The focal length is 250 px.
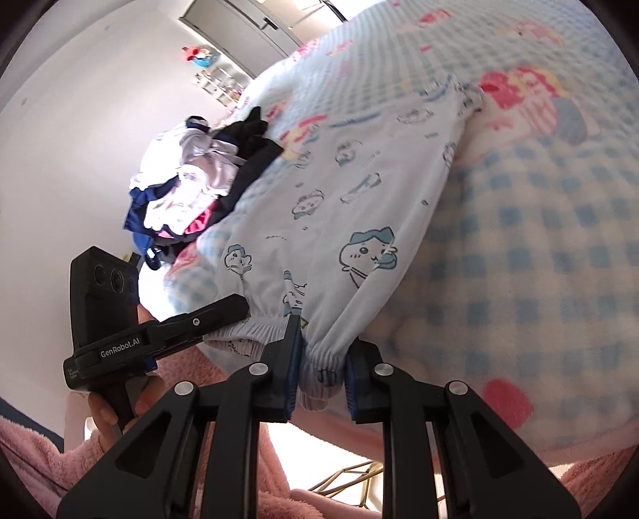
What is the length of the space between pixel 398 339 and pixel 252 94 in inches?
59.15

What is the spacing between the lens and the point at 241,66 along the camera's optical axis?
223.7 centimetres

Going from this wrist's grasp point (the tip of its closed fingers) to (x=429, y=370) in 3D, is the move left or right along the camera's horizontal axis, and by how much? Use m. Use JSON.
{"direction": "right", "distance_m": 0.066}

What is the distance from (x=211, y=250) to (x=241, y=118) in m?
0.880

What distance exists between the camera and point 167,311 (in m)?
0.345

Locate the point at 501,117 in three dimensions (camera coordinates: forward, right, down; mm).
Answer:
(160, 180, -142)

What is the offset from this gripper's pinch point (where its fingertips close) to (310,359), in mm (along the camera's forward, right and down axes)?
(-30, -5, 6)

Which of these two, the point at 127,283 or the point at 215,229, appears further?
the point at 215,229

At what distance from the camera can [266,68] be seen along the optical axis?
2235 millimetres

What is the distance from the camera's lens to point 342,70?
501 mm

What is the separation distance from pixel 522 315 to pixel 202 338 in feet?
0.623

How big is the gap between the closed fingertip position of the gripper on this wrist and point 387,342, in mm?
53

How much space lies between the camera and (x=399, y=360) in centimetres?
14.1

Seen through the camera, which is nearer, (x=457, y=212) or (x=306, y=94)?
(x=457, y=212)

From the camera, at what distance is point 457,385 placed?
6.5 centimetres

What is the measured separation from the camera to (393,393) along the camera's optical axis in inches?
2.60

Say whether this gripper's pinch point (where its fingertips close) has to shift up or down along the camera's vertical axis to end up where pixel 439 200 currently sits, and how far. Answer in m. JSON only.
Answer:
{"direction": "up", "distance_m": 0.083}

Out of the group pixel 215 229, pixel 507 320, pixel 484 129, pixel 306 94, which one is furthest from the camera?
pixel 306 94

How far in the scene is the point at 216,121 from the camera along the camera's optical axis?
2.211 metres

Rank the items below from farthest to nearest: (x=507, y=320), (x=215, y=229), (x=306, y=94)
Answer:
(x=306, y=94), (x=215, y=229), (x=507, y=320)

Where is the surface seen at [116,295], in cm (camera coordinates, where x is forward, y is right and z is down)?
(15.1, -16.6, 2.9)

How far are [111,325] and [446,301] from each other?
238 millimetres

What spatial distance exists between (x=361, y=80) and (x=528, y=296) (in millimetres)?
492

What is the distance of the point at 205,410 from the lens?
0.062 m

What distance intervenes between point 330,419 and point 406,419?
146 millimetres

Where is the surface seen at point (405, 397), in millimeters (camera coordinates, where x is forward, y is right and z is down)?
(63, 26, 42)

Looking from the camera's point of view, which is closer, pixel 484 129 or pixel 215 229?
pixel 484 129
